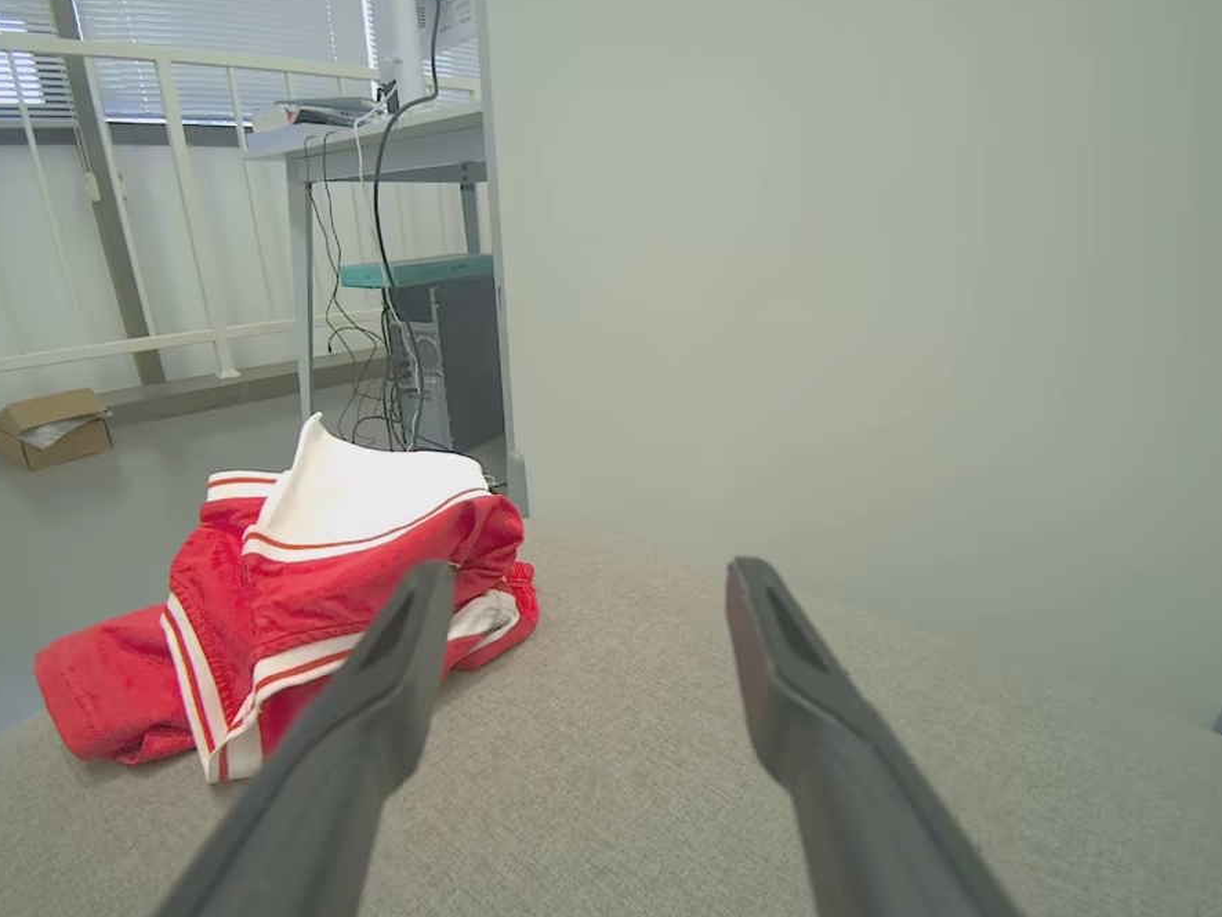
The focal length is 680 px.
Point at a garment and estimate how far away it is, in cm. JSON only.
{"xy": [196, 674], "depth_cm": 30.6}
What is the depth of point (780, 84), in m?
0.613
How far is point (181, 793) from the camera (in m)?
0.284
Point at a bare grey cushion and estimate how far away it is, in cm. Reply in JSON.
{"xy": [588, 819], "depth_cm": 26.1}
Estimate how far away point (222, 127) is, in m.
1.753
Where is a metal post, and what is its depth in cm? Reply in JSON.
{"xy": [98, 152], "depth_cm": 165.1}
